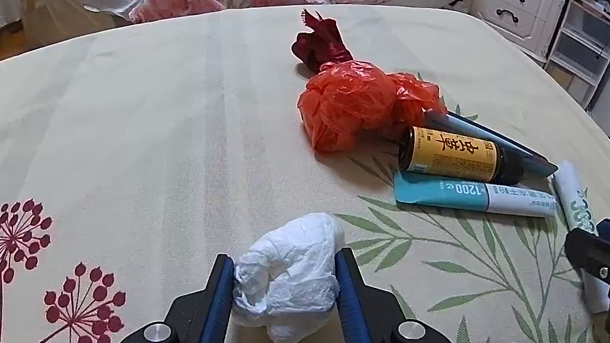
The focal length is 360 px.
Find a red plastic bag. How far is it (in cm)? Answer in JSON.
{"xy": [347, 98], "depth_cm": 16.4}
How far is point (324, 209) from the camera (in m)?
0.167
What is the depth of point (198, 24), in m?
0.312
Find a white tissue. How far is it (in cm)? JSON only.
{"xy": [286, 287], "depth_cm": 10.2}
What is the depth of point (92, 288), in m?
0.134
